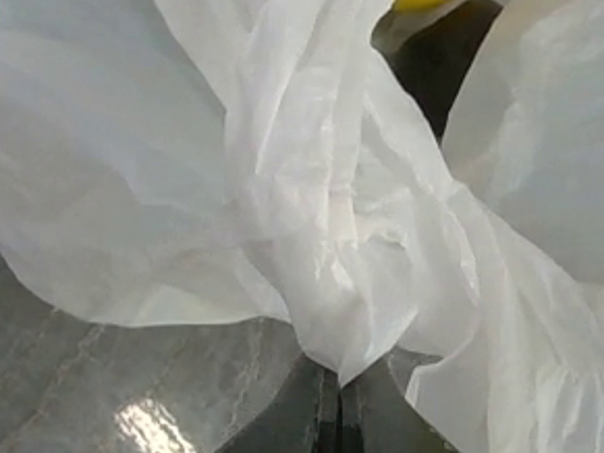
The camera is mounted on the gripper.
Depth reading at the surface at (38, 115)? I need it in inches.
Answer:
10.4
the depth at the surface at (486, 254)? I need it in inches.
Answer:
7.6
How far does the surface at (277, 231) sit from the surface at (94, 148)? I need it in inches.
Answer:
6.1
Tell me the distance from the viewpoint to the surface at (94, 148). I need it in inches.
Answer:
10.3
